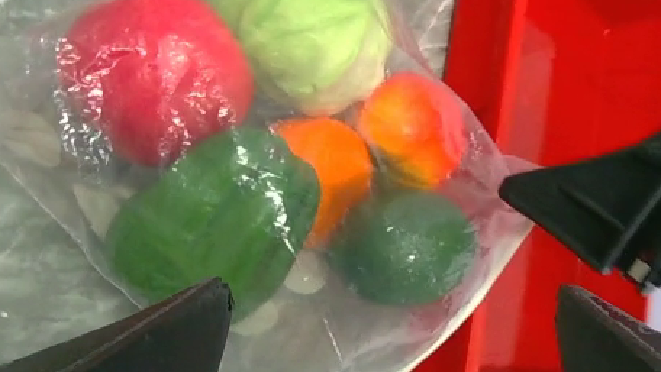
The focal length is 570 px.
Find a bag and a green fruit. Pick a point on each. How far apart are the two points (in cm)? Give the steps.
Bag: at (237, 119), depth ≈ 24.0 cm
Green fruit: at (405, 246), depth ≈ 28.4 cm
Gap in the image plane ≈ 9.0 cm
Depth gap = 28.4 - 24.0 = 4.4 cm
Straight-line distance = √(gap in the image plane² + depth gap²) = √(9.0² + 4.4²) = 10.0 cm
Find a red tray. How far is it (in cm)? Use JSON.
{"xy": [566, 20], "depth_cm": 58.1}
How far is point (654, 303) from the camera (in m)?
0.819
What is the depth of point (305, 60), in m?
0.261
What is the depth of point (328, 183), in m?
0.281
